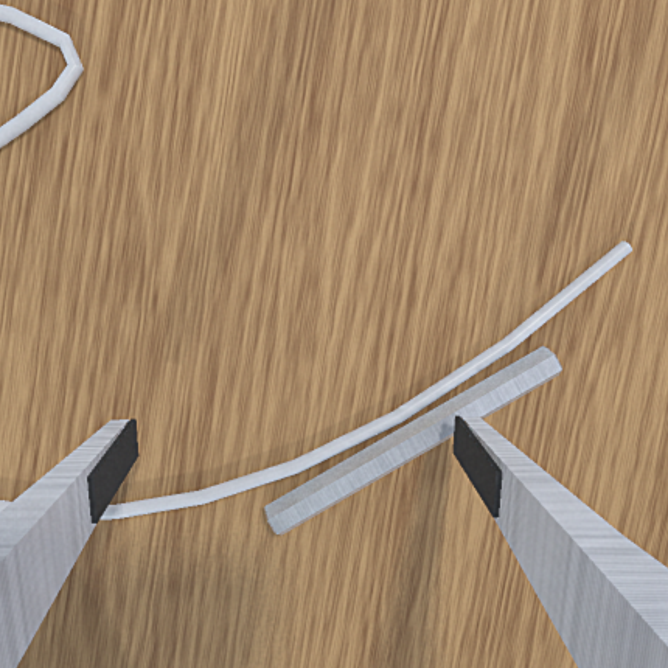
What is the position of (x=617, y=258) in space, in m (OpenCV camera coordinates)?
(0.072, -0.019, 0.151)

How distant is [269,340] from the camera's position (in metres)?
0.148

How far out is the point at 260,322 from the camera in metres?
0.147

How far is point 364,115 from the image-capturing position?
0.479 ft

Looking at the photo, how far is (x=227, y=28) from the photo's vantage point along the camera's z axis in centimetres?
14.1

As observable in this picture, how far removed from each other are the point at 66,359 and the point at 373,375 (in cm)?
7.8

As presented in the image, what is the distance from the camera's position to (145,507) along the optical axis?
0.144 meters

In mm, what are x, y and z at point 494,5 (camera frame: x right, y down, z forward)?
(40, -82, 147)

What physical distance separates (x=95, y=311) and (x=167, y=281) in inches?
0.76

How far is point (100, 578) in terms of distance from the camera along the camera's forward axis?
14.8 cm

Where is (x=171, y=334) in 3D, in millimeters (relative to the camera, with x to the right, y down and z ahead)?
(-41, 0, 145)

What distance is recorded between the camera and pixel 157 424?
14.7cm

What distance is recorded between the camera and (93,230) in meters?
0.142

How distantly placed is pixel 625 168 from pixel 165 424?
5.35 inches

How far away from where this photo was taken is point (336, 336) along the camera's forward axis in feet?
0.490
